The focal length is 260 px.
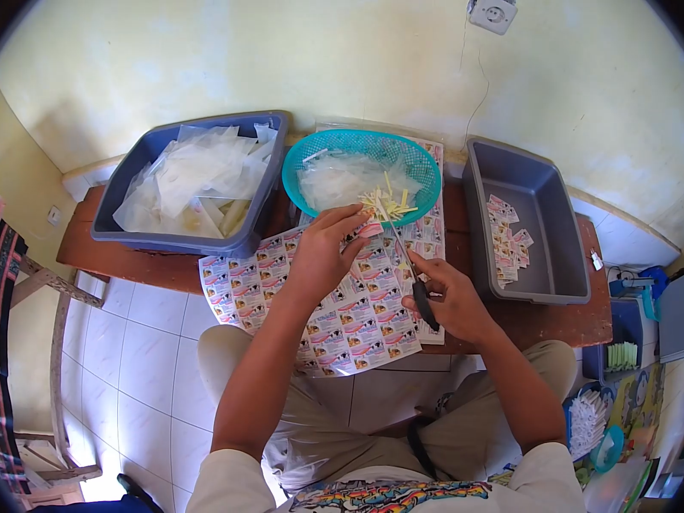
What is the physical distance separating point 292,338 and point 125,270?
1.867 feet

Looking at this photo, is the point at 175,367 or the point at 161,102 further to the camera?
the point at 175,367

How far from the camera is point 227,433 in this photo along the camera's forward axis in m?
0.257

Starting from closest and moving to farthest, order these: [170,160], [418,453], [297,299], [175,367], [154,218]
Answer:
[297,299] → [418,453] → [154,218] → [170,160] → [175,367]

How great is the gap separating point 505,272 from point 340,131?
507 millimetres

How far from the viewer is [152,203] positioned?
49.6 cm

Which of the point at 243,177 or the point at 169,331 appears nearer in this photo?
the point at 243,177

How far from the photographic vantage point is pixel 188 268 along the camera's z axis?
0.532 m

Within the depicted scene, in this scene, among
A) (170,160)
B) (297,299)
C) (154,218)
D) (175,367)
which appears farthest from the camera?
(175,367)

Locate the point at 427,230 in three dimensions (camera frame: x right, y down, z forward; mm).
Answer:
(191, -60, 564)

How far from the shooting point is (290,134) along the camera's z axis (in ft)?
2.036

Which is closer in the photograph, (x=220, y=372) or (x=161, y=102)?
(x=220, y=372)

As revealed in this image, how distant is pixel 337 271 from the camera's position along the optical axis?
339 mm

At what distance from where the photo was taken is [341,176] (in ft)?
1.737

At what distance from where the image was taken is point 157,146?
57.2 centimetres

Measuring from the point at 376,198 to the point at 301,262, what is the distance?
0.279m

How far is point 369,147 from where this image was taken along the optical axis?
1.940 ft

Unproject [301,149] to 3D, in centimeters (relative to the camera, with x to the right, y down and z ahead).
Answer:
(-8.7, -23.2, 53.1)

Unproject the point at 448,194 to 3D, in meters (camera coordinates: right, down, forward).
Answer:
(0.265, -0.156, 0.608)

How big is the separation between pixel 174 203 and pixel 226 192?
11.5cm

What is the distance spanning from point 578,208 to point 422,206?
0.605 m

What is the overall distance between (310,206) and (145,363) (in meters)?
0.835

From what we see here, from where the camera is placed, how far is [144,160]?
1.866ft
